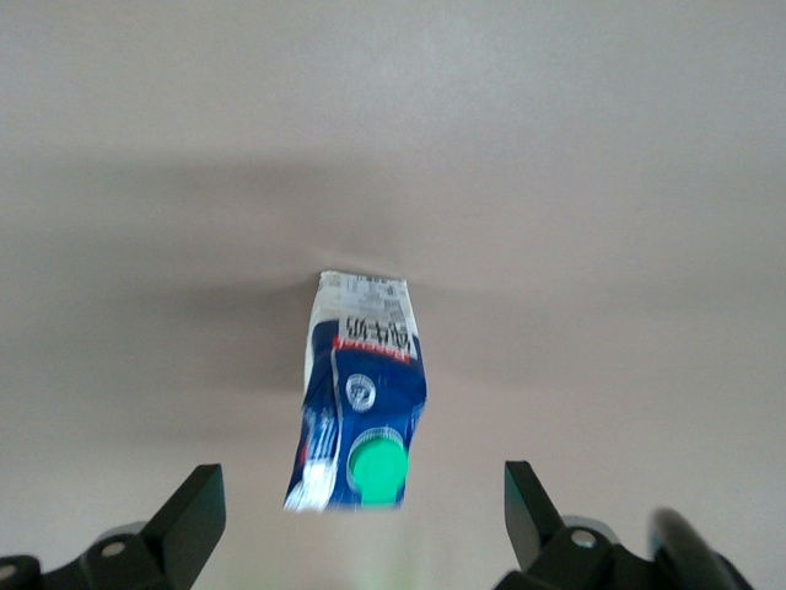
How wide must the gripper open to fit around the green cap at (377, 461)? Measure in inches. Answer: 1.2
